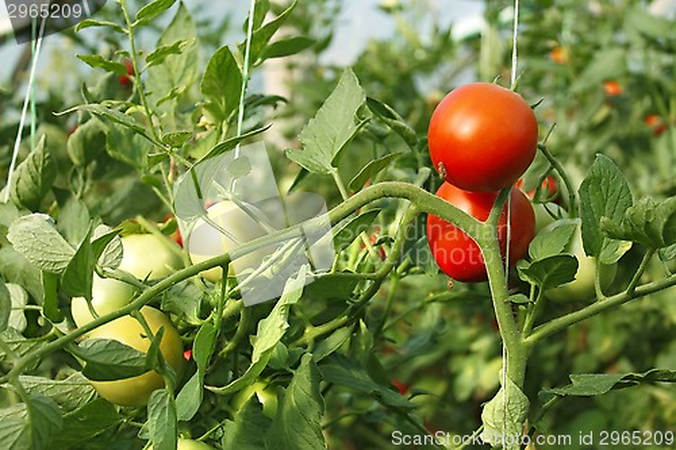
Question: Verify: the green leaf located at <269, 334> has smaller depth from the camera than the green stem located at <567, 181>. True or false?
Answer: True.

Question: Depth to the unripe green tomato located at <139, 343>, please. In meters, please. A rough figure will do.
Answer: 0.83 m.

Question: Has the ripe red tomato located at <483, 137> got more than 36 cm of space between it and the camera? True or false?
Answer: True.

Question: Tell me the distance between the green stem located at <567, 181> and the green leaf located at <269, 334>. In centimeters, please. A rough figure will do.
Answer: 25 cm.

